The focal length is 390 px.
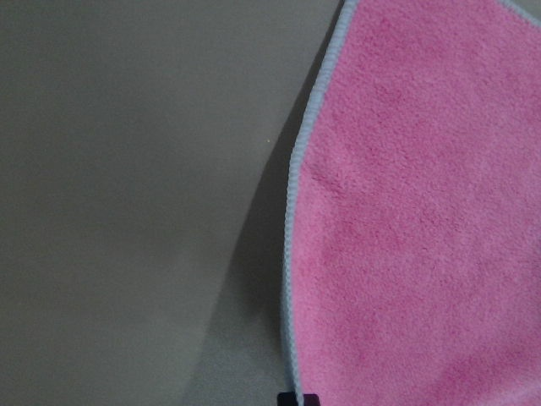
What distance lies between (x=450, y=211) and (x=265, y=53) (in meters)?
0.126

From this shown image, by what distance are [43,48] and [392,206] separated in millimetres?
172

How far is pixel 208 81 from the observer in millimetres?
175

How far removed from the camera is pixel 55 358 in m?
0.170

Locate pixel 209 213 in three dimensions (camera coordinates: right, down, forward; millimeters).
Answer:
(-28, 4, 180)

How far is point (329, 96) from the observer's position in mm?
188

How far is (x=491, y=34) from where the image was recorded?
0.208 m

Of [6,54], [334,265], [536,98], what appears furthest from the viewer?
[536,98]

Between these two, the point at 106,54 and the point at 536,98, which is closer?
the point at 106,54

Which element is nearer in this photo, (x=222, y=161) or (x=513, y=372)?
(x=222, y=161)

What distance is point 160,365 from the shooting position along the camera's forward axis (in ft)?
0.593

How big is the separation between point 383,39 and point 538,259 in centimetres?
15.4

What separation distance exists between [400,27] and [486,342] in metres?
0.177

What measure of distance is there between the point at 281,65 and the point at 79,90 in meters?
0.088

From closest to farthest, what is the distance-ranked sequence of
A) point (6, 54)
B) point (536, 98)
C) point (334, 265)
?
point (6, 54), point (334, 265), point (536, 98)

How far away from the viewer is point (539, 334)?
0.753 ft

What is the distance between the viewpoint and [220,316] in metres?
0.185

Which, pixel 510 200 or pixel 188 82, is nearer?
pixel 188 82

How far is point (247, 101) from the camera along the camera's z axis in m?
0.180

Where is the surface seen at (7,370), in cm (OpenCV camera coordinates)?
(-11.2, 7.0, 16.6)

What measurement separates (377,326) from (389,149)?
91 millimetres

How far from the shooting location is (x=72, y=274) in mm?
169

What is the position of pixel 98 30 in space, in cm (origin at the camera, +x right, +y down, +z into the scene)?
(-7.1, -7.2, 16.3)
